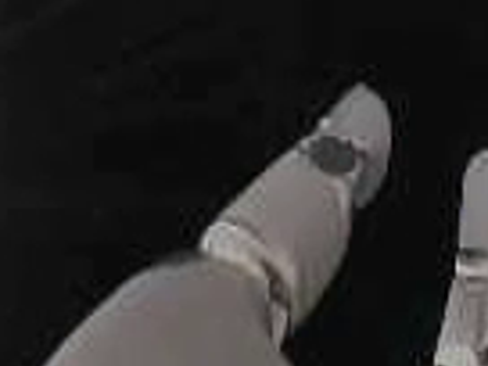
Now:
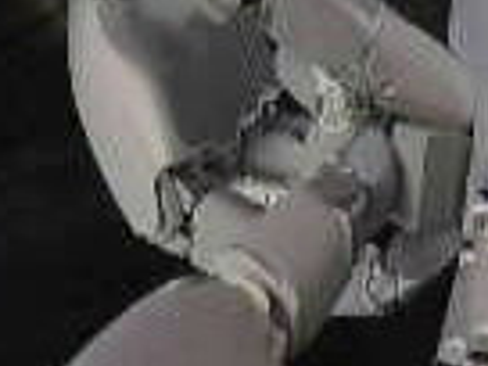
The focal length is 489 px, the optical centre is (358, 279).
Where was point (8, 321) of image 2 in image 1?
[99, 62]
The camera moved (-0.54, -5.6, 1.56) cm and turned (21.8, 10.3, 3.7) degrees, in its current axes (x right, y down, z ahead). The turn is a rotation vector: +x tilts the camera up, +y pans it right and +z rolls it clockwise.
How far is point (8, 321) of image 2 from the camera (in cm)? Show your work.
Match in image 1: (99, 62)
Lens distortion: too large to triangulate
Estimated depth ~ 90.0 cm
